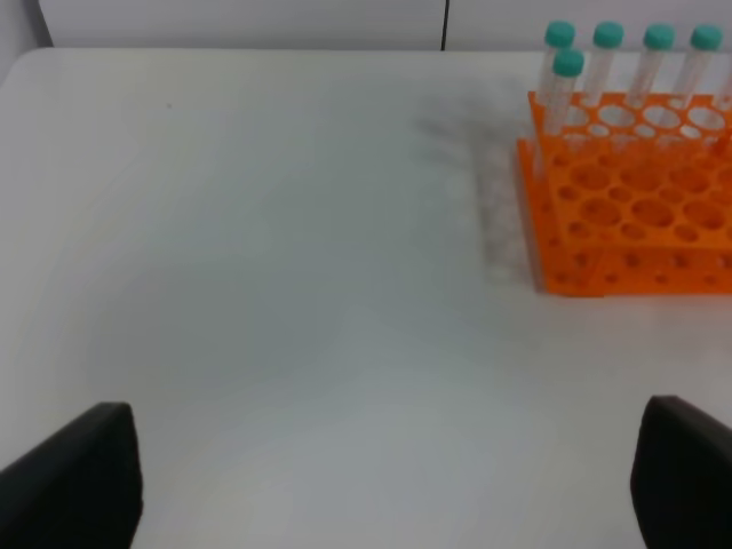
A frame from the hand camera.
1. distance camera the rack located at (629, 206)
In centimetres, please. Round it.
Around 48 centimetres
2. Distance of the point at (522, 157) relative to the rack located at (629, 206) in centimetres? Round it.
Around 13 centimetres
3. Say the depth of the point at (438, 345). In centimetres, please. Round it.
Around 47 centimetres
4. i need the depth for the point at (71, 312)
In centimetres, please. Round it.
Around 47 centimetres
